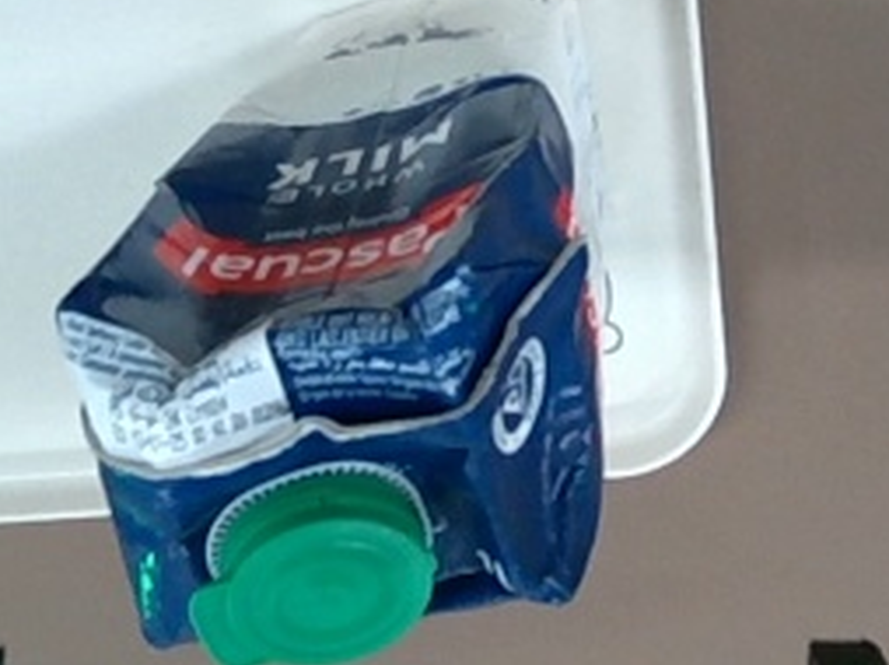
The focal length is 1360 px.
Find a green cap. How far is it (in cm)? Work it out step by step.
Location: (323, 561)
Opposite edges: (215, 573), (432, 558)
Apparent size = sqrt((432 - 215)^2 + (573 - 558)^2) = 218 px
Actual size: about 3.0 cm
Distance from the camera = focal length * actual size / apparent size = 1360 * 3.0 / 218 = 18.7 cm
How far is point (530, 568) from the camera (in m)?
0.205
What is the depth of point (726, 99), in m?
0.378
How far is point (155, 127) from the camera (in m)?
0.384
